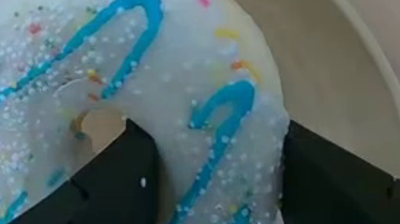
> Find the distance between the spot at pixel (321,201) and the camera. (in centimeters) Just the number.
8.3
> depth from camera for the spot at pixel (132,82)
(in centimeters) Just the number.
9.0
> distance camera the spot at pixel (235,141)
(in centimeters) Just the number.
8.9
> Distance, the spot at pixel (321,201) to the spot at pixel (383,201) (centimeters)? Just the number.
1.3
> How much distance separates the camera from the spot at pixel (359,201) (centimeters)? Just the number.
7.1
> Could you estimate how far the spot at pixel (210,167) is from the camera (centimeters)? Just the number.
9.0
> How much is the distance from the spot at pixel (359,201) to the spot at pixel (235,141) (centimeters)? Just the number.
2.5
